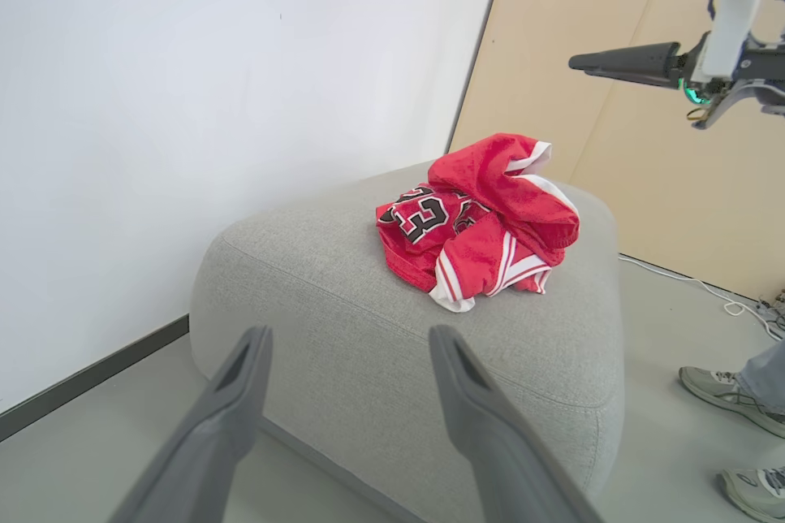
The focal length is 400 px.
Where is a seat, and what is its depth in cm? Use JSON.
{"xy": [342, 325], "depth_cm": 42.3}
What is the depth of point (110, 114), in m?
0.503
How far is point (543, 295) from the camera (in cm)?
45.7
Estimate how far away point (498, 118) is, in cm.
158.7
